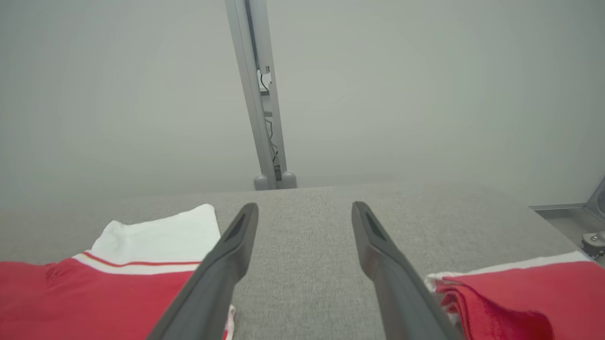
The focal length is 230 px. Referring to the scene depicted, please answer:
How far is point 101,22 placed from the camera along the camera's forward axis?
455 mm

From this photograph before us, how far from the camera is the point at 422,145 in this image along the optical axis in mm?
588

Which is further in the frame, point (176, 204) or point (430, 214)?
point (176, 204)

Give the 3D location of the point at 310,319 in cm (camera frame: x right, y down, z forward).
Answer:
(0.7, 10.0, 17.6)

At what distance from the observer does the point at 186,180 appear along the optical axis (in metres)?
0.636

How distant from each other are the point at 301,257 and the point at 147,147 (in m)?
0.560

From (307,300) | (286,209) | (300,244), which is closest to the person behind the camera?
(307,300)

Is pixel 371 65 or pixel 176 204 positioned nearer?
pixel 176 204

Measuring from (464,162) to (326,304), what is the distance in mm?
615

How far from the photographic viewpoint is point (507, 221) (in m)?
0.250

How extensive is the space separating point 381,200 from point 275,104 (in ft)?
1.192

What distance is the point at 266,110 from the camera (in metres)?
0.558

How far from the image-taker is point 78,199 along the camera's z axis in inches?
26.18

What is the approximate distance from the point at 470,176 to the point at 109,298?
77.7 cm

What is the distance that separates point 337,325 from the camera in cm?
17.2

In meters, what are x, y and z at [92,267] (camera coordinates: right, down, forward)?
(-0.208, 0.079, 0.226)

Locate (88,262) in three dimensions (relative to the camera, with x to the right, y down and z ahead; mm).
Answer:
(-219, 76, 233)

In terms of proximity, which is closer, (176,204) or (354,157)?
(176,204)

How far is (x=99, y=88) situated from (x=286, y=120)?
1.413 ft

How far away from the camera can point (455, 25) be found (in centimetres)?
45.8

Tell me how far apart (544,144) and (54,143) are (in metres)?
1.273

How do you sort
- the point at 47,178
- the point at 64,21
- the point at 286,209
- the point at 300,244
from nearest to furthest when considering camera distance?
the point at 300,244
the point at 286,209
the point at 64,21
the point at 47,178

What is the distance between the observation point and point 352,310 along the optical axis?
18.1cm
